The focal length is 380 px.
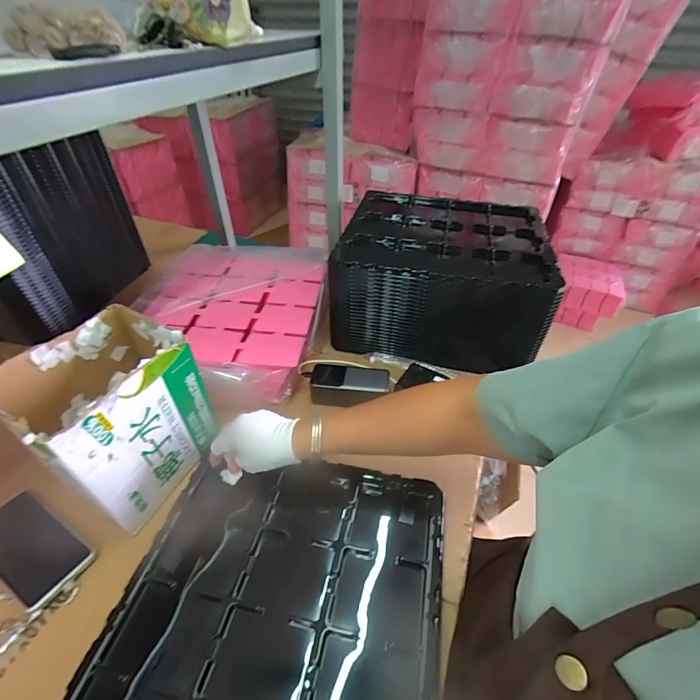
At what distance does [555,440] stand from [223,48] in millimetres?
563

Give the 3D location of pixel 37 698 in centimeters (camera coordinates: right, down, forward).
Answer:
(-31.2, 34.8, 38.0)

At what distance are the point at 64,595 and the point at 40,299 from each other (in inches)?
20.97

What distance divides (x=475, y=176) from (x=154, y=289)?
6.063 ft

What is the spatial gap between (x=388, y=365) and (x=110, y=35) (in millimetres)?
582

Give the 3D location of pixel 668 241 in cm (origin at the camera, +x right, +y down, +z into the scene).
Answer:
(173.6, -59.2, 207.5)

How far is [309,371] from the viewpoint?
0.672 m

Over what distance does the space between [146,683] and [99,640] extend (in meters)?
0.064

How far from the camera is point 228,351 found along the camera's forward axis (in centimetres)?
61.7

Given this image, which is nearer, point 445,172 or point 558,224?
point 445,172

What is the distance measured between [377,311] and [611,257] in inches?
89.20

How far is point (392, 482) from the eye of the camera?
0.515 meters

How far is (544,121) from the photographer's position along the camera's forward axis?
164.6 centimetres

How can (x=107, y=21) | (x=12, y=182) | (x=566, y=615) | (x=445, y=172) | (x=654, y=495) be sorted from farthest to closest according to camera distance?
(x=445, y=172) → (x=12, y=182) → (x=107, y=21) → (x=566, y=615) → (x=654, y=495)

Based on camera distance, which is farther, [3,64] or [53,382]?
[53,382]

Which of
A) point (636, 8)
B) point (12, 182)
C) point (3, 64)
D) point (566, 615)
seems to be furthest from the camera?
point (636, 8)

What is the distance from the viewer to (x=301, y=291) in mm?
745

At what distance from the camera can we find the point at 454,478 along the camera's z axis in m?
0.551

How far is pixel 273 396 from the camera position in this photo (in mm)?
628

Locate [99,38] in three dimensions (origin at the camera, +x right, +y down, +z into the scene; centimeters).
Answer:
(-25.9, -32.3, 39.5)

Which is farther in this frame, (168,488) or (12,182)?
(12,182)

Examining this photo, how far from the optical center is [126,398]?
0.425 m

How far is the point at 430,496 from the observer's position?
1.628 feet
